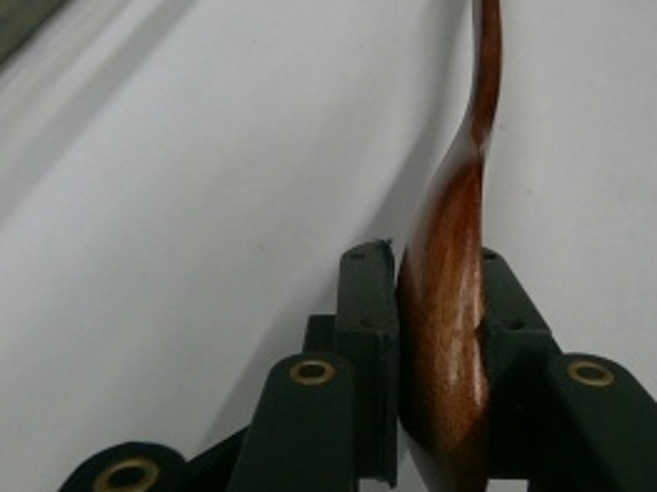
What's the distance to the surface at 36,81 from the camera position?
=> It's about 15.6 centimetres away.
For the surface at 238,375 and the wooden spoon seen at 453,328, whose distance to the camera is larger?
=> Looks like the surface at 238,375.
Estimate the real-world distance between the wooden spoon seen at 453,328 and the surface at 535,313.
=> They're about 1.3 centimetres apart.
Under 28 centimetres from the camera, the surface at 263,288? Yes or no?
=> yes
